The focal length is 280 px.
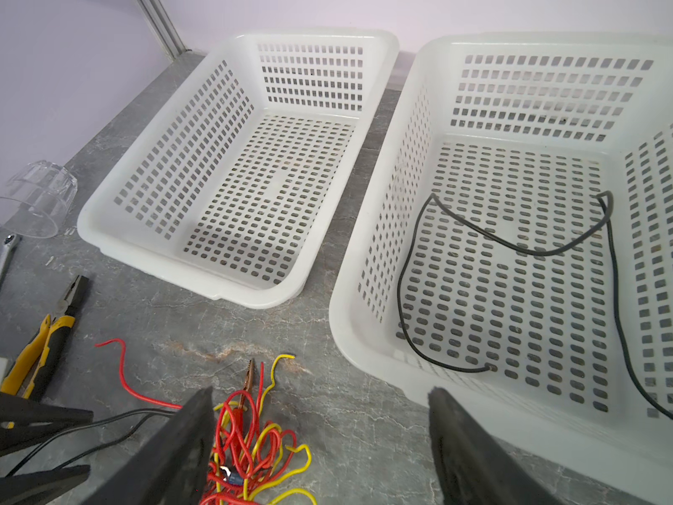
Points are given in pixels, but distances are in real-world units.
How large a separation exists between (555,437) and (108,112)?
835 mm

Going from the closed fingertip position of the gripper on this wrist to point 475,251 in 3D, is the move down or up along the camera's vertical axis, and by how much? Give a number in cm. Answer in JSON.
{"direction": "up", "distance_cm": 4.9}

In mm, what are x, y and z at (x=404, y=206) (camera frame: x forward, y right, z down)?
(300, 70, -46)

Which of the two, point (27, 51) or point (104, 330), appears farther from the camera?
point (27, 51)

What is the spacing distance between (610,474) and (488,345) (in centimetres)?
12.2

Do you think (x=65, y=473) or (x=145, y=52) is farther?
(x=145, y=52)

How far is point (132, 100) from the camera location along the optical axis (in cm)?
55.8

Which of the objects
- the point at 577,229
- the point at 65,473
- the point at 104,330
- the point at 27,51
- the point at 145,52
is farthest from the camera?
the point at 145,52

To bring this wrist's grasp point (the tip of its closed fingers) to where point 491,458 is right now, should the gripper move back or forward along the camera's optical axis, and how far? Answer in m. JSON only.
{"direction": "back", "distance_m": 0.034}

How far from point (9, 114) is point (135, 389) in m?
0.527

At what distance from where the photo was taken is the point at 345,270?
21.1 centimetres

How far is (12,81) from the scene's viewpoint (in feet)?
1.448

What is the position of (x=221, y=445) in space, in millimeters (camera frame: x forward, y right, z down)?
(251, -103, 160)

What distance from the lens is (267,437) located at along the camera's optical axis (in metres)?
0.259

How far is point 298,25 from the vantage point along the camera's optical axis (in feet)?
1.553

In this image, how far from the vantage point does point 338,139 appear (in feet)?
1.344

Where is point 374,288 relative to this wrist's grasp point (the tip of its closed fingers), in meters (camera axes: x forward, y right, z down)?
(0.155, 0.039, -0.018)

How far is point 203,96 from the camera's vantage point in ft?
1.227

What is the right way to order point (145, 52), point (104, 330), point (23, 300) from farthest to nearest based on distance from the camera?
point (145, 52) → point (23, 300) → point (104, 330)

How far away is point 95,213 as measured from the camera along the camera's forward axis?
0.282m

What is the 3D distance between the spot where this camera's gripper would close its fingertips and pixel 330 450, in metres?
0.197

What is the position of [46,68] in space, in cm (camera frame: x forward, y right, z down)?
(47.4, -53.0, -31.4)

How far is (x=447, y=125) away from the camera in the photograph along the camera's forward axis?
0.375 metres

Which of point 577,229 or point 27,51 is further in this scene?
point 27,51

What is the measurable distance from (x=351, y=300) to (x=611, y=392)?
22.5 cm

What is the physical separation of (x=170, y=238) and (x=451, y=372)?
355 mm

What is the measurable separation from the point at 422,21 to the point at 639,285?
38.2 cm
